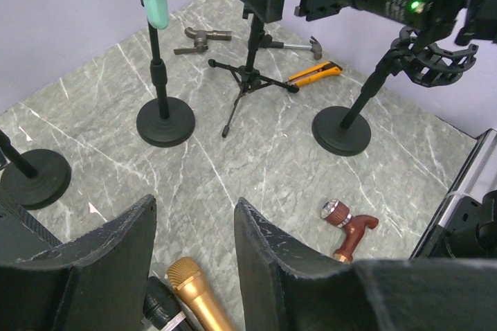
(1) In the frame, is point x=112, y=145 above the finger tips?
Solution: Yes.
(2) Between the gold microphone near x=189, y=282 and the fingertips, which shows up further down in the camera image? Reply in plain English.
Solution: In the camera image, the gold microphone near x=189, y=282 appears further down.
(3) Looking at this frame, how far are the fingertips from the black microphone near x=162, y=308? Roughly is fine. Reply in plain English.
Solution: The fingertips are 29cm from the black microphone near x=162, y=308.
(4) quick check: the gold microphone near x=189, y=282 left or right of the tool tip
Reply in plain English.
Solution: I'd say left.
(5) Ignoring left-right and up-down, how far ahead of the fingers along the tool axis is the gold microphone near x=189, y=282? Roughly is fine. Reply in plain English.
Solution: 5cm or so.
